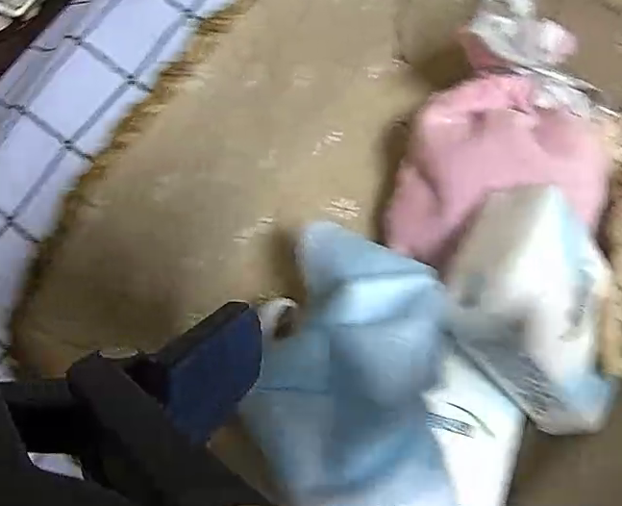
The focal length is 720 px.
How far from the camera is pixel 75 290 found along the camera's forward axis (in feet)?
0.605

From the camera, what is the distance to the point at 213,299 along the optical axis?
0.265 metres

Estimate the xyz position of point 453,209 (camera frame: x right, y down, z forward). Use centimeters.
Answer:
(4.8, -1.5, 24.2)

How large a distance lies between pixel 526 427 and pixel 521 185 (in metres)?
0.092

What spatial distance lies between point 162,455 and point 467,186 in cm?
18.2

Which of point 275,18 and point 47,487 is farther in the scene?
point 275,18

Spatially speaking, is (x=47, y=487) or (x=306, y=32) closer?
(x=47, y=487)

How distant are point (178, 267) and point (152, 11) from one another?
0.134 meters

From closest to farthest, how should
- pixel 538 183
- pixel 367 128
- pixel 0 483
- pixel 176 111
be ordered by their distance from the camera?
pixel 0 483 → pixel 176 111 → pixel 538 183 → pixel 367 128

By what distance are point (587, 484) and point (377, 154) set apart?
0.153 meters

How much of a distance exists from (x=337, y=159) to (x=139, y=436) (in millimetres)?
215

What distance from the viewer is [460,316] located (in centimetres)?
20.8

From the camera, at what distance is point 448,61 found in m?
0.293

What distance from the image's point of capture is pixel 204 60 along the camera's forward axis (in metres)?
0.196

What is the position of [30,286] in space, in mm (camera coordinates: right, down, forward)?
(-72, 10, 173)

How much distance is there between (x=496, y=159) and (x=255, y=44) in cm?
9.2

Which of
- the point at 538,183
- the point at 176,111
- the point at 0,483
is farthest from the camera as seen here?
the point at 538,183

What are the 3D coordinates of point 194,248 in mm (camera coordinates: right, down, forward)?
(-39, -1, 241)

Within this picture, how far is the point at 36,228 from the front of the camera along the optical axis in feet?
0.909

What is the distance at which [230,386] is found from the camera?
128 millimetres

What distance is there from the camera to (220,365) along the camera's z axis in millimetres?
125

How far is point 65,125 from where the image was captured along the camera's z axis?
29.2cm

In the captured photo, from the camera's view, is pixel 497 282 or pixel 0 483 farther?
pixel 497 282
